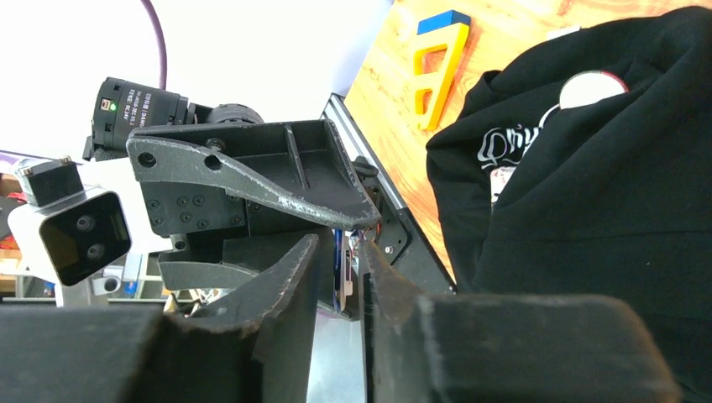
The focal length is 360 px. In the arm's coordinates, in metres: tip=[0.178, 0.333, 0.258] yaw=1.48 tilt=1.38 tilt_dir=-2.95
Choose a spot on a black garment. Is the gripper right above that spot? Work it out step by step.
Black garment: pixel (594, 227)
Where the gripper would land: (532, 270)
Error right in the image ~ 0.032 m
Error up in the image ~ 0.023 m
Image right, in the arm's axes = (cos(yaw), sin(yaw)) = (cos(1.48), sin(1.48)) = (0.091, 0.996)
Image up, in the arm's axes = (-sin(yaw), cos(yaw)) = (-0.996, 0.091)
Move = error right * image right + error up * image up = 0.032 * (0.091, 0.996) + 0.023 * (-0.996, 0.091) = (-0.020, 0.034) m
Goal = tip + move = (0.178, 0.333) + (-0.020, 0.034) = (0.158, 0.367) m
Length of the move = sqrt((-0.020)**2 + 0.034**2) = 0.039 m
Lined up (within 0.02 m)? 0.039 >= 0.02, so no
